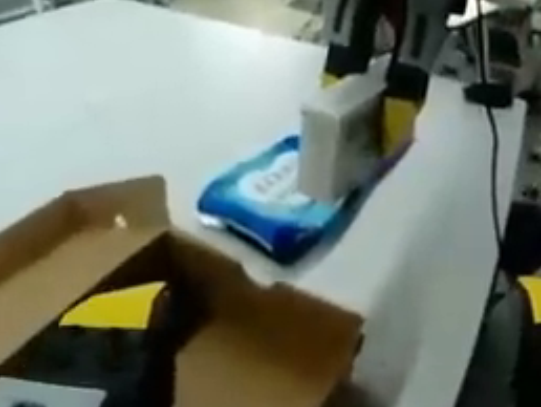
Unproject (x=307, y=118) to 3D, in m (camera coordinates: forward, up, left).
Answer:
(0.245, 0.048, -0.021)

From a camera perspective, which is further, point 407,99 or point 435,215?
point 435,215

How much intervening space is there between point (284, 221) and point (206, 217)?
92mm

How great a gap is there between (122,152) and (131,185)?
221mm

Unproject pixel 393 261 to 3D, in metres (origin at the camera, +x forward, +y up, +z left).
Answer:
(0.418, -0.059, -0.116)

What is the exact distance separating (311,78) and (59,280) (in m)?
0.56

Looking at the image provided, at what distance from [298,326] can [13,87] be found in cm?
66.4

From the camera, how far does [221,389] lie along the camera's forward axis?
31.0 cm

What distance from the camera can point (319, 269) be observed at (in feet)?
1.35

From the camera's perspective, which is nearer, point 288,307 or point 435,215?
point 288,307

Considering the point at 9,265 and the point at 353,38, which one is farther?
the point at 9,265

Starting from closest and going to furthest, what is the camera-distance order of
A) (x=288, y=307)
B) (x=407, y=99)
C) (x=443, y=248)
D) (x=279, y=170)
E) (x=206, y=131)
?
1. (x=407, y=99)
2. (x=288, y=307)
3. (x=443, y=248)
4. (x=279, y=170)
5. (x=206, y=131)

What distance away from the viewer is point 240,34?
932 millimetres

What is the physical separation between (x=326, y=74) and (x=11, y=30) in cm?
97.9

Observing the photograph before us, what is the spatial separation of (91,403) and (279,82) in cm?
71.0

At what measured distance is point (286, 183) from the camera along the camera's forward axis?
0.45 meters

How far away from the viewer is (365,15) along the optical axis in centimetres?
26.3

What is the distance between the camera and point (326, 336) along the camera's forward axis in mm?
285

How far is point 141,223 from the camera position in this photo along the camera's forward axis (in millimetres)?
350

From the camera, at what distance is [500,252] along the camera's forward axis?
16.81 inches

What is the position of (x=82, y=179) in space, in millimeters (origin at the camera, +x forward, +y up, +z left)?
(497, 18, 224)

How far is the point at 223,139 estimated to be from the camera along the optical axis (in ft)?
1.92

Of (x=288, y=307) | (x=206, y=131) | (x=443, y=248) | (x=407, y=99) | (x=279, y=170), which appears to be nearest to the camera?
(x=407, y=99)
